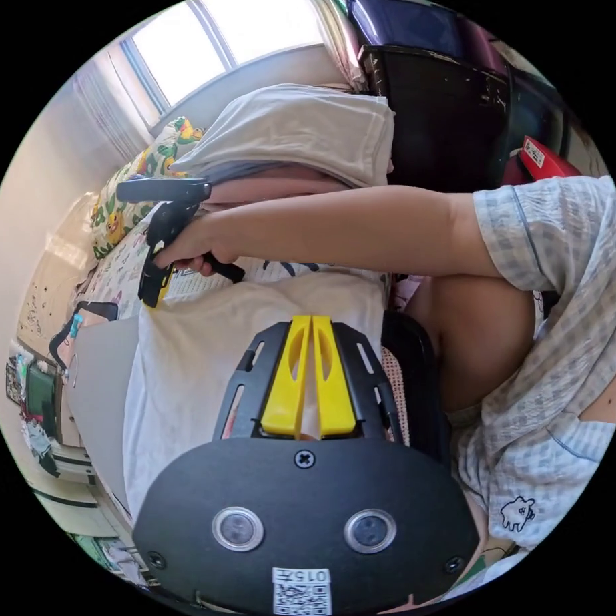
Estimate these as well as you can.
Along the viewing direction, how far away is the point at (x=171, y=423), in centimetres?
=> 18.6cm
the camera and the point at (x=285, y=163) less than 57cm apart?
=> Yep
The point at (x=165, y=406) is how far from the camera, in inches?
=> 7.9in
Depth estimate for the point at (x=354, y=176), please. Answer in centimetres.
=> 26.0cm
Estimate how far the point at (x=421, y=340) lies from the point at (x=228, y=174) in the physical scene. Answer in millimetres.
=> 432mm
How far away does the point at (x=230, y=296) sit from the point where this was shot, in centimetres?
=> 23.6cm
